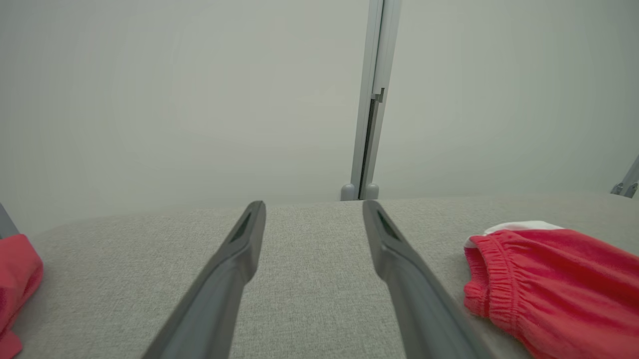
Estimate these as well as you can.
Looking through the camera, the spot at pixel column 56, row 305 is about 7.9 inches away.
The estimated distance from the spot at pixel column 56, row 305 to the spot at pixel column 531, row 147 is 42.5 inches.
Along the camera's viewing axis, the spot at pixel column 403, row 317 is 2.7 inches out.
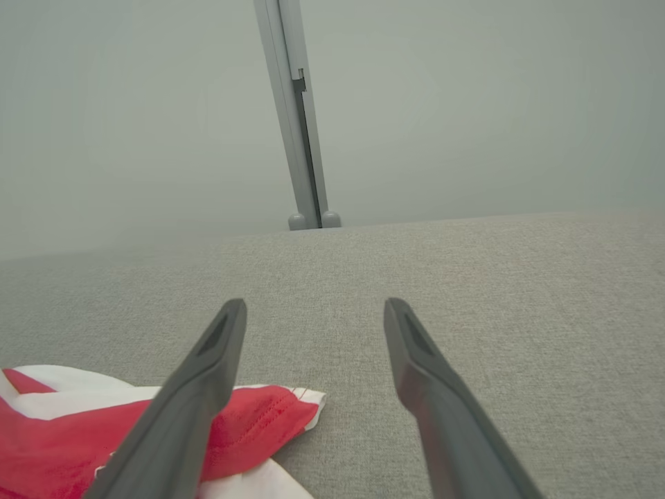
Looking through the camera, the spot at pixel column 492, row 154 is about 25.5 inches away.
The estimated distance from the spot at pixel column 218, row 72 to the spot at pixel column 492, row 154 is 20.1 inches.
Along the camera's viewing axis, the spot at pixel column 86, row 396 is 7.4 inches out.
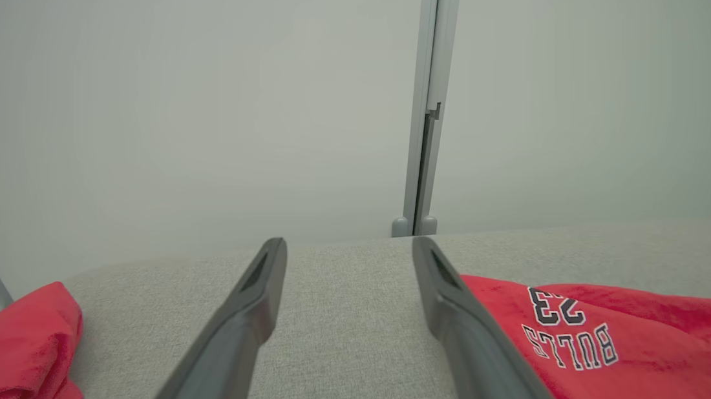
Looking through the camera, the spot at pixel column 429, row 379 is about 8.7 inches away.
The estimated distance from the spot at pixel column 429, row 379 to the spot at pixel column 33, row 65 is 31.2 inches.
Along the camera's viewing axis, the spot at pixel column 696, row 113 is 30.6 inches out.
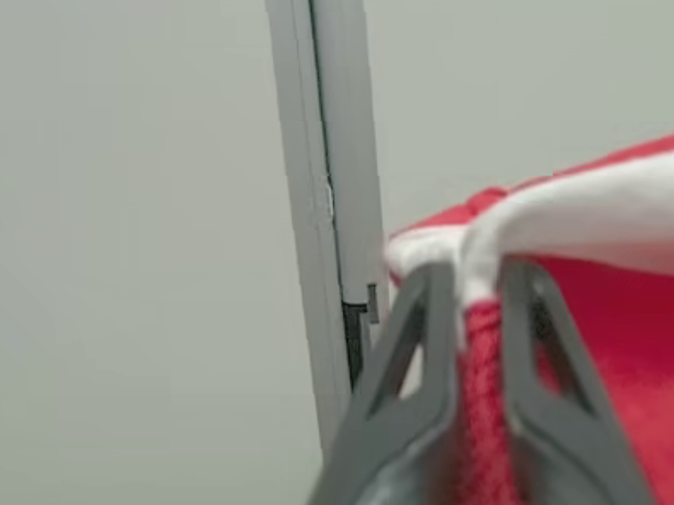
Looking through the camera, the spot at pixel column 74, row 391 is about 25.3 inches away.
The estimated distance from the spot at pixel column 241, row 11 to the spot at pixel column 661, row 103 is 15.2 inches.
Along the camera's viewing axis, the spot at pixel column 309, row 38 is 25.3 inches out.
